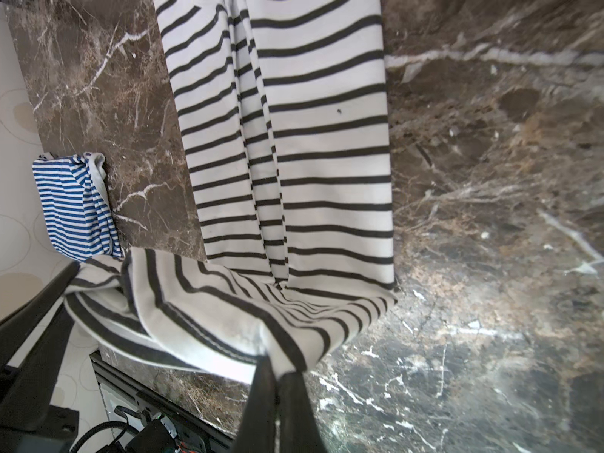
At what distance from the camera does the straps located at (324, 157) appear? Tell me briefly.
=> Along the camera's viewing axis, the straps located at (324, 157) is 20.0 cm out.
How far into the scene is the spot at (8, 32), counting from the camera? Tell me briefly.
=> Seen from the camera, the spot at (8, 32) lies at a depth of 44.7 cm.
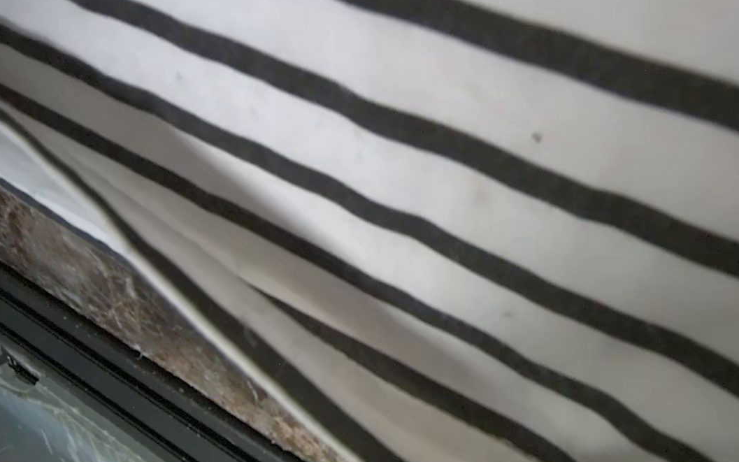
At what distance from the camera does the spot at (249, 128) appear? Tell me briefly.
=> Along the camera's viewing axis, the spot at (249, 128) is 10.5 cm out.
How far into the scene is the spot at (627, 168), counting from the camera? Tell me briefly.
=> Seen from the camera, the spot at (627, 168) lies at a depth of 6.4 cm.
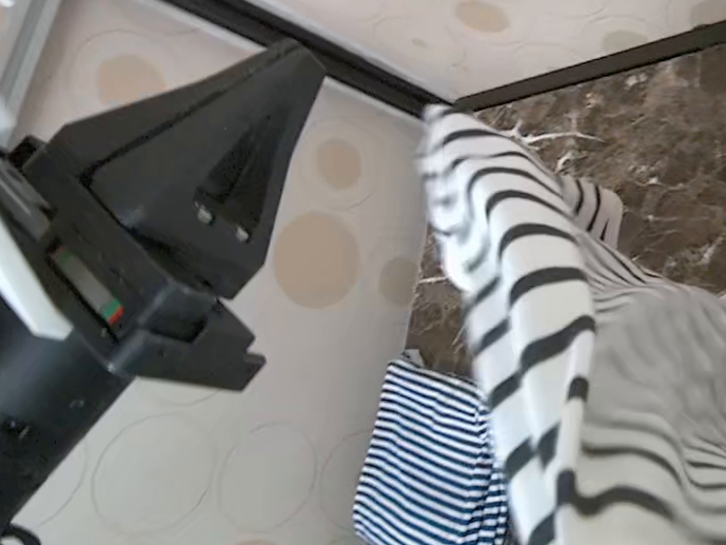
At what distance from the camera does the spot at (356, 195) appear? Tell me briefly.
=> Along the camera's viewing axis, the spot at (356, 195) is 92.1 cm out.
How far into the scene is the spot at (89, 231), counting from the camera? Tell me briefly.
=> Seen from the camera, the spot at (89, 231) lies at a depth of 24.8 cm.
